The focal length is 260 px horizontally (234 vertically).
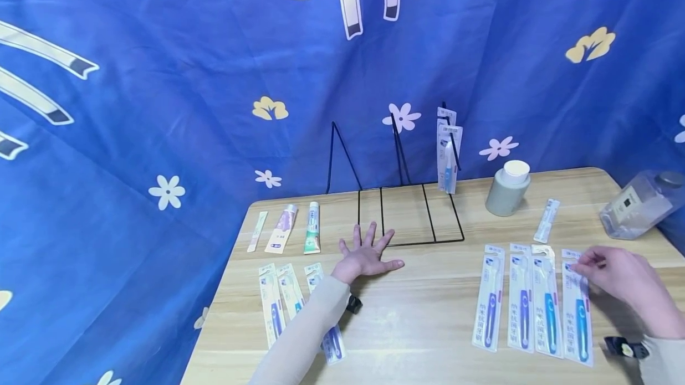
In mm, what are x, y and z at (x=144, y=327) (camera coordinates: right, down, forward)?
(-378, 286, 527)

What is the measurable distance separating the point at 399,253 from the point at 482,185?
327mm

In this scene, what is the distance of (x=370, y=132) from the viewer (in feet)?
1.997

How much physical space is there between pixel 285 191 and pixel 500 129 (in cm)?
59.2

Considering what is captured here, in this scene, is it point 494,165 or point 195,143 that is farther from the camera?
point 494,165

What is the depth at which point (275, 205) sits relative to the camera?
2.709 feet

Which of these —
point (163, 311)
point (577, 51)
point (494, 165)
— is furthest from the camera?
point (494, 165)

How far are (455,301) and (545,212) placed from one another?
0.333 metres

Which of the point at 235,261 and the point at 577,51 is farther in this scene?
the point at 235,261

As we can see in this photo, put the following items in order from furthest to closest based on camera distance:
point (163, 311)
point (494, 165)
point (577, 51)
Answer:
point (494, 165) → point (163, 311) → point (577, 51)

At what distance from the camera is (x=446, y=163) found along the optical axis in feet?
1.721

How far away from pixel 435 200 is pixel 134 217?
0.665 meters

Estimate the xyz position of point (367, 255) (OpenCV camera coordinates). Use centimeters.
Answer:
(5.4, 15.1, 56.9)

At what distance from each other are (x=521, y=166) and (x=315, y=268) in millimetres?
525

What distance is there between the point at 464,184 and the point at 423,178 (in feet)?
0.408

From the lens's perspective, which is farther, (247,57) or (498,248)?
(498,248)

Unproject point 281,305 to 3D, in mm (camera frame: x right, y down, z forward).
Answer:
(-134, 279, 593)

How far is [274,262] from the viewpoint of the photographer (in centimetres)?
67.4

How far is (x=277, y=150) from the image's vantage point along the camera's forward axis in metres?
0.637

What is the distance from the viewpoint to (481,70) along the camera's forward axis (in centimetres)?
47.2

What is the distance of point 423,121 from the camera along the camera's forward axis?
0.562 meters

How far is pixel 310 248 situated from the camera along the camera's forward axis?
67.5 cm

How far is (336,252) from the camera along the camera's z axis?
656mm
